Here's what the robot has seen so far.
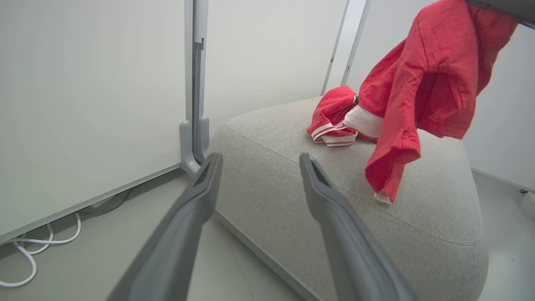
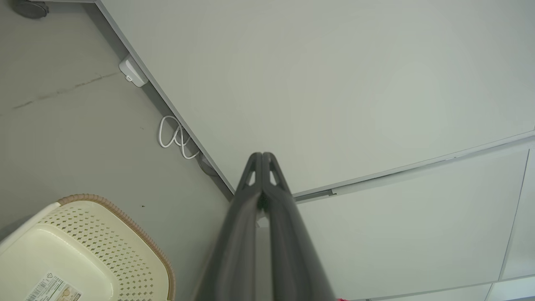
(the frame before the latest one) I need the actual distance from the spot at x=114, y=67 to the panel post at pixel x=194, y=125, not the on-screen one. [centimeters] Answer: 30.9 cm
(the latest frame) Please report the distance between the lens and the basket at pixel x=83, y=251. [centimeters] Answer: 40.3 cm
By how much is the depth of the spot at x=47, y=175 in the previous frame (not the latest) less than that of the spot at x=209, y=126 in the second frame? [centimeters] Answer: 32.0 cm
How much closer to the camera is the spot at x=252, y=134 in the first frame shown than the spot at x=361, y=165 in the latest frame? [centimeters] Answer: 38.0 cm
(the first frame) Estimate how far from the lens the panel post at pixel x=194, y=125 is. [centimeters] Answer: 73.8 cm
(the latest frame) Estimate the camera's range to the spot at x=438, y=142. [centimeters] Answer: 73.0 cm
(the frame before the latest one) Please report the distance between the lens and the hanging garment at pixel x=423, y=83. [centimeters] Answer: 22.4 cm
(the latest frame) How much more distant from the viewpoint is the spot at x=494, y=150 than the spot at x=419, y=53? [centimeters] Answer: 14.7 cm
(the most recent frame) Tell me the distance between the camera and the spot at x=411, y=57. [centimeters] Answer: 58.0 cm
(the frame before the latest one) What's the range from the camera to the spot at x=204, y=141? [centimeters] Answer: 78.6 cm
